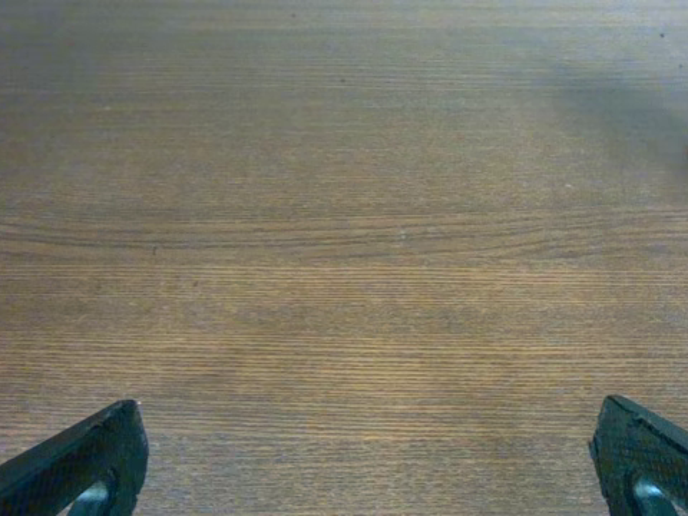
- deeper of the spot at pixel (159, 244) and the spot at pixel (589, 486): The spot at pixel (159, 244).
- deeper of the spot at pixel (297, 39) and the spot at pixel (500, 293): The spot at pixel (297, 39).
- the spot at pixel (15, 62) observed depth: 43 cm.
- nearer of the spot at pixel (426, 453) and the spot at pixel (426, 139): The spot at pixel (426, 453).
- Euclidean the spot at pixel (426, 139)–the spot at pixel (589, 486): 24 cm.
